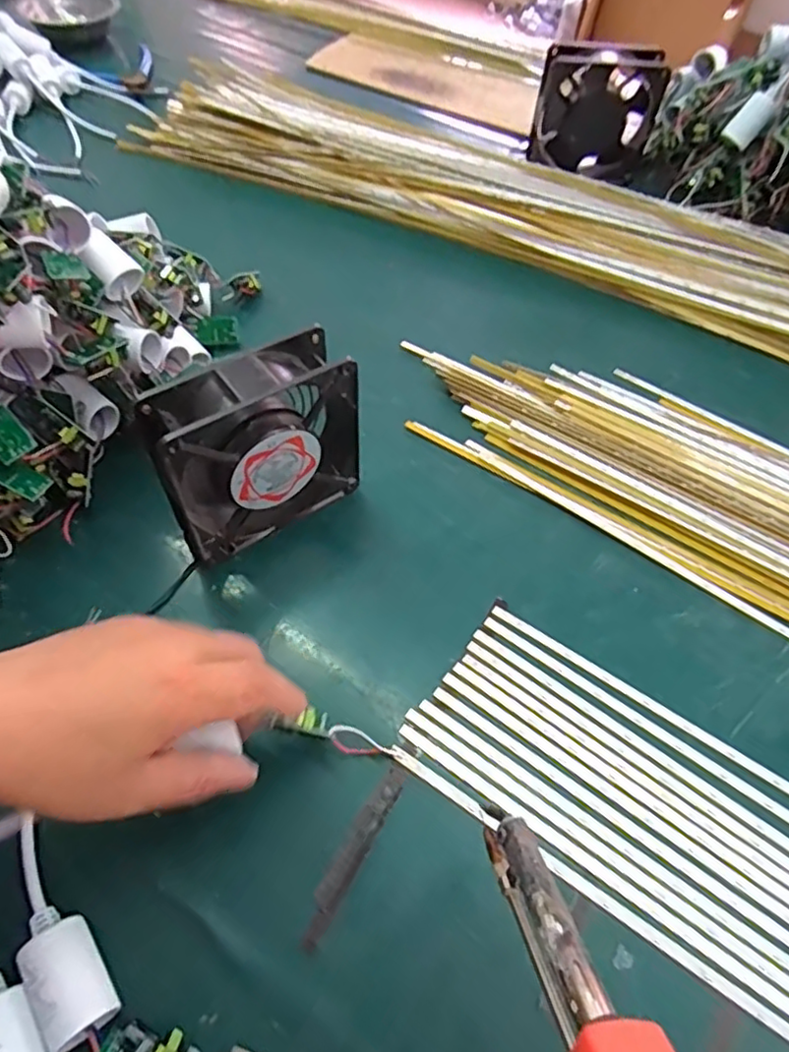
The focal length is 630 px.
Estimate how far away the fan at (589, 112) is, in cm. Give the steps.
Edges: (618, 44), (587, 177)
Real size ≈ 14.5 cm
Apparent size = √((618 − 587)² + (177 − 44)²) = 137 px
Distance = focal length × real size ÷ apparent size = 630 × 14.5 ÷ 137 = 66.7 cm
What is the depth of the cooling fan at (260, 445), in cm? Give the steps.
Edges: (150, 456), (358, 369)
Real size ≈ 13.8 cm
Apparent size = √((358 − 150)² + (456 − 369)²) = 225 px
Distance = focal length × real size ÷ apparent size = 630 × 13.8 ÷ 225 = 38.6 cm
